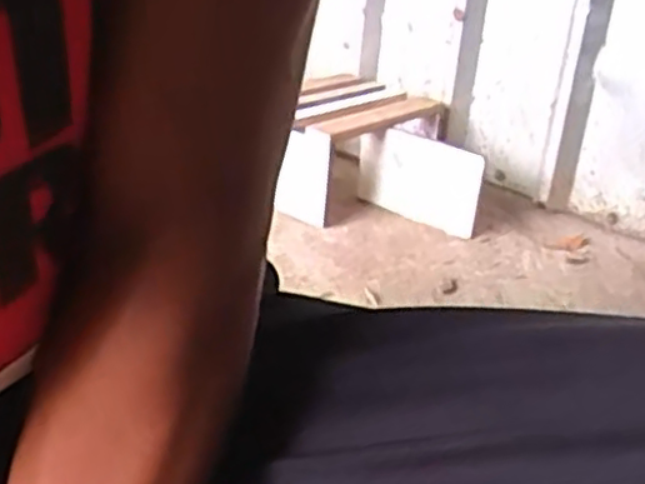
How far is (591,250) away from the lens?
4.690 ft

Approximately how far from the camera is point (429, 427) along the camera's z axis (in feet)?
1.019

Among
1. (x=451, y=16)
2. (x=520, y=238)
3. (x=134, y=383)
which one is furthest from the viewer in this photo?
(x=451, y=16)

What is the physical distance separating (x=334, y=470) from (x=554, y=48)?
4.262 ft

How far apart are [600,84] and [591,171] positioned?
0.157 m

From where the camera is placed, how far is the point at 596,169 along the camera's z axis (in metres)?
1.493

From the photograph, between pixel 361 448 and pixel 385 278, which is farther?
pixel 385 278

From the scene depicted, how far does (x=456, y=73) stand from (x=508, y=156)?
0.188 metres

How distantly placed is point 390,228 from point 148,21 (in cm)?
122.4

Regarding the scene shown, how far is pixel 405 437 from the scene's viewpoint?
0.313m

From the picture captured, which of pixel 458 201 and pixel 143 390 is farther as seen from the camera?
pixel 458 201

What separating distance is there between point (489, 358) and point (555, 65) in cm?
127.4

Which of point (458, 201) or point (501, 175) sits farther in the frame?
point (501, 175)

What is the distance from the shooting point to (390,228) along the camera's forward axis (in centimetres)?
144.2

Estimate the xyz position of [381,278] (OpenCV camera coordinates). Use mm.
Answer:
(92, 56, 1302)

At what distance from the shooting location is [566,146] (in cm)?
152.5

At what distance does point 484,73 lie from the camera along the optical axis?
158.5 centimetres

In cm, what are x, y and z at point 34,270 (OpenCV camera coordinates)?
(-8.9, 0.9, 26.2)

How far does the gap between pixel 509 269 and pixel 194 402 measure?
1132mm

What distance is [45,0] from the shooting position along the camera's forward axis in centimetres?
19.7

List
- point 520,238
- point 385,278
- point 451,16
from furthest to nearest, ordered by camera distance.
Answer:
point 451,16, point 520,238, point 385,278

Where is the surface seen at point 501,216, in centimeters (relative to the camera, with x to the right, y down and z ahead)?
(33.6, -4.7, 156.7)

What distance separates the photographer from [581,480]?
0.276 m
